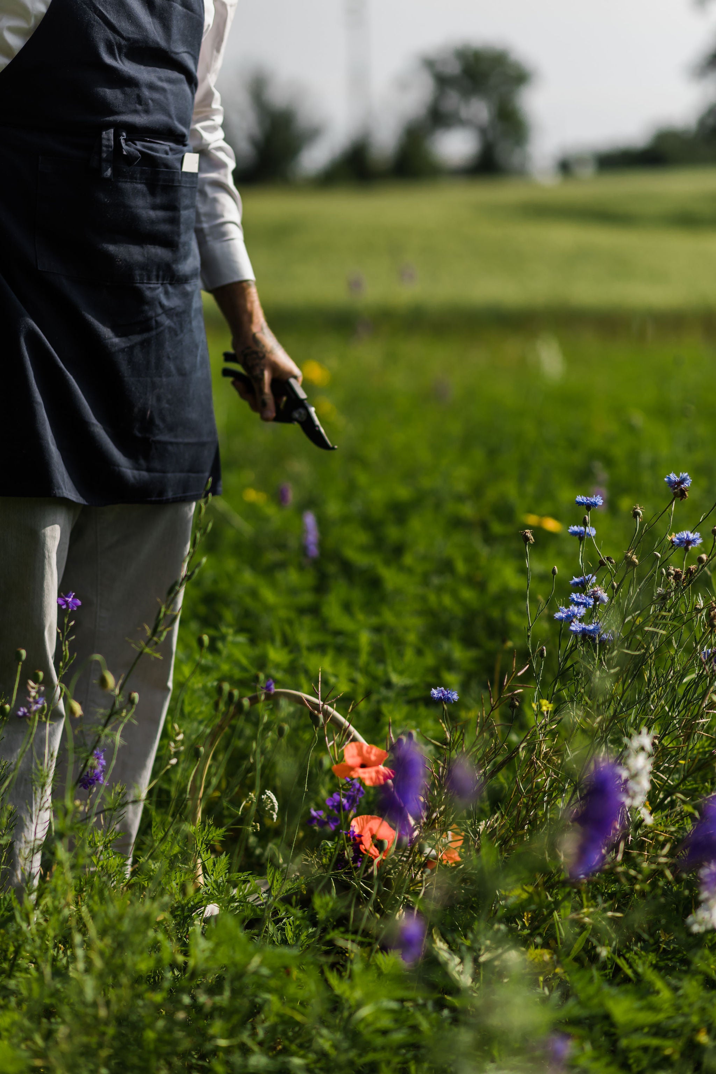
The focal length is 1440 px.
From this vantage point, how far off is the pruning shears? 189 centimeters
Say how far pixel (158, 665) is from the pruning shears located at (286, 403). 38 centimeters
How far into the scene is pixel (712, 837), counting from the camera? 144 centimeters
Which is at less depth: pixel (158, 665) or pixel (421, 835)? Pixel (421, 835)
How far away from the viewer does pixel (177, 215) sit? 170 centimeters
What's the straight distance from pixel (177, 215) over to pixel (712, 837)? 92 centimeters
